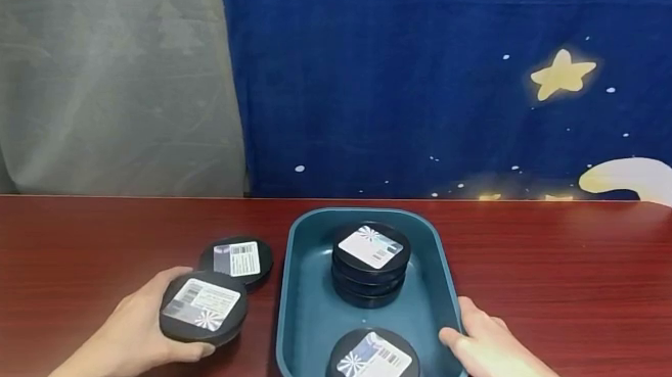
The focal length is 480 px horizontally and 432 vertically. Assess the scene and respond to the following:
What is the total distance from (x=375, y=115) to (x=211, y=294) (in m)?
0.29

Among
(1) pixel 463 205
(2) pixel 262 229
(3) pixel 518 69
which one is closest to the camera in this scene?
(3) pixel 518 69

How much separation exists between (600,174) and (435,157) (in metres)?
0.24

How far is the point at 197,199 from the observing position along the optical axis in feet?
2.18

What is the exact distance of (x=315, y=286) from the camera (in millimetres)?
541

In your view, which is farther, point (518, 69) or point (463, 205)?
point (463, 205)

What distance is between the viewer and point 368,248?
0.50 meters

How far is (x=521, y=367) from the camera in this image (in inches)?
14.76

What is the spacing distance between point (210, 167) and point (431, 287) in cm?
31.6

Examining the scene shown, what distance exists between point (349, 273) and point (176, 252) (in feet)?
0.66

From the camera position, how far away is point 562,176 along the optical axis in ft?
2.15

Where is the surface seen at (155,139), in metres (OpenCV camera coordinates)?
(-0.221, -0.068, 0.594)

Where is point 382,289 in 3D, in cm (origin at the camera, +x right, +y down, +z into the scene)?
(4.9, 11.7, 51.7)

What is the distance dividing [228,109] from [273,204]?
6.44 inches

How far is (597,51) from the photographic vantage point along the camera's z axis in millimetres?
542

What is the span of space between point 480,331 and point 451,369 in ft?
0.22

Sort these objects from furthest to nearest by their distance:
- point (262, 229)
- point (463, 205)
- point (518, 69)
1. point (463, 205)
2. point (262, 229)
3. point (518, 69)

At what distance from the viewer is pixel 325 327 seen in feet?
1.68

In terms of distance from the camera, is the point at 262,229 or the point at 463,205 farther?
the point at 463,205

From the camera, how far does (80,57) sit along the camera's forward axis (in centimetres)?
54.0

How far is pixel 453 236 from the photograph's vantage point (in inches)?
24.74

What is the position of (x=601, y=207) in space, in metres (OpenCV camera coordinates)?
(0.386, 0.030, 0.697)
